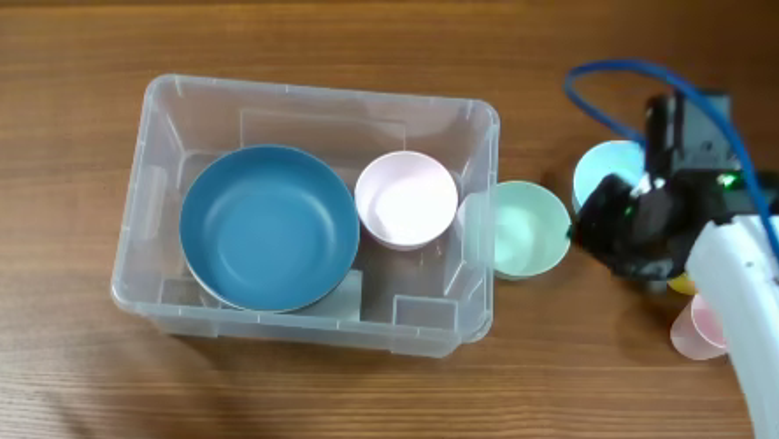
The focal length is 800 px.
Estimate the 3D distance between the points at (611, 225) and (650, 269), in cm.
5.7
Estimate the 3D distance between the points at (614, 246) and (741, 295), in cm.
22.1
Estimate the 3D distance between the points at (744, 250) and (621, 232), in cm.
18.7
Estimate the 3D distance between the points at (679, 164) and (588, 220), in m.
0.128
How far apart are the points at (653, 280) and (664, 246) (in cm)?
10.2
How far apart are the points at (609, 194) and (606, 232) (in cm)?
3.5
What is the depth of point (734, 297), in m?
0.516
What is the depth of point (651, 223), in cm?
59.5
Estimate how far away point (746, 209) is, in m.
0.539
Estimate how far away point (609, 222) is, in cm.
73.1
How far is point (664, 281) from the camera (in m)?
0.736
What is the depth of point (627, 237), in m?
0.692
